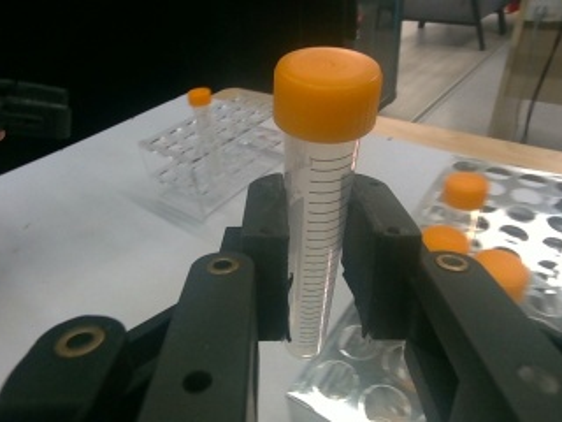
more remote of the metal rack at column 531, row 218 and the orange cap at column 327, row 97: the metal rack
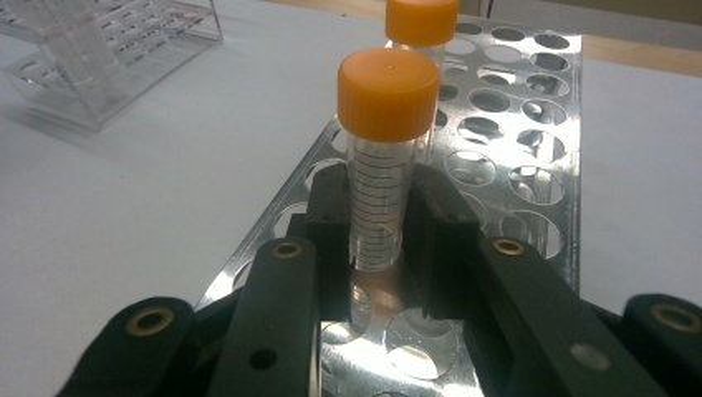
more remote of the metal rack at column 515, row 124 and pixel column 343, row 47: pixel column 343, row 47
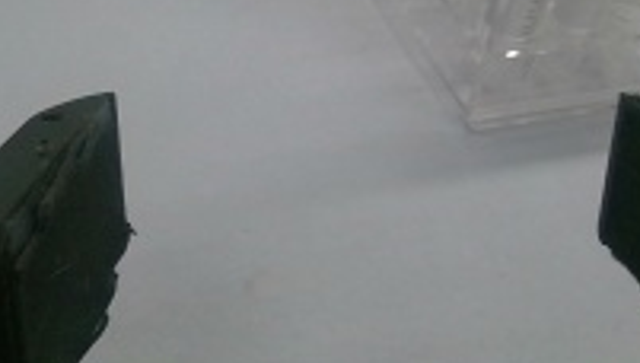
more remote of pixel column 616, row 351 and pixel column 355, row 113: pixel column 355, row 113
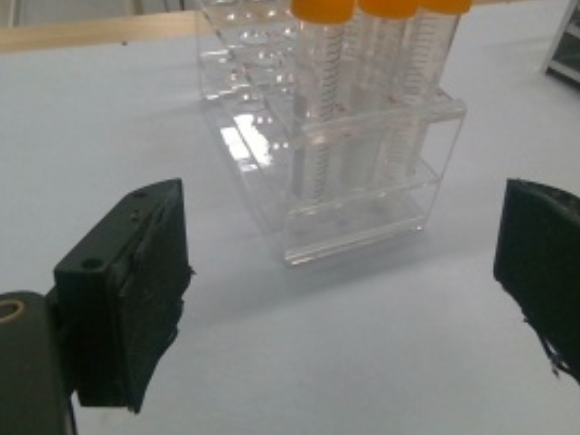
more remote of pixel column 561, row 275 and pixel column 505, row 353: pixel column 505, row 353
